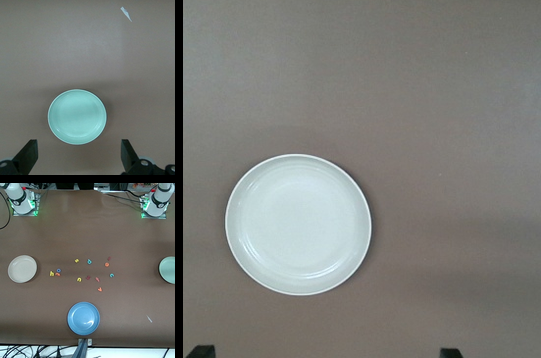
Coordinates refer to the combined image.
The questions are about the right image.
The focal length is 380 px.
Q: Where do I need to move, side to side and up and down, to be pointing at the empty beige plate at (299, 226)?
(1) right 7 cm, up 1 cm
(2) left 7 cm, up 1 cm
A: (2) left 7 cm, up 1 cm
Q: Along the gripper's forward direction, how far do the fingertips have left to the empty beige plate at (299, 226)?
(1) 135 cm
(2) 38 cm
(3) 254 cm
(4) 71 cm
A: (2) 38 cm
